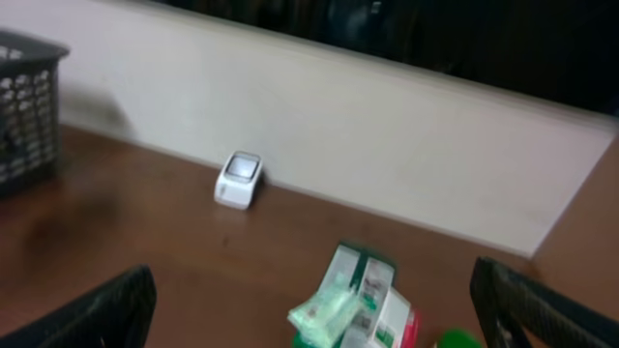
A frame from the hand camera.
**Question:** If I'm looking through this camera, how far away is the point at (300, 153)? A rough figure will do.
**Answer:** 84 cm or so.

**Question:** Order the point at (491, 285) and the point at (428, 281) by distance to the camera: which is closest?
**Answer:** the point at (491, 285)

**Question:** 100 cm — is the point at (192, 244) closer than that to the camera? Reply YES or NO.
**Answer:** YES.

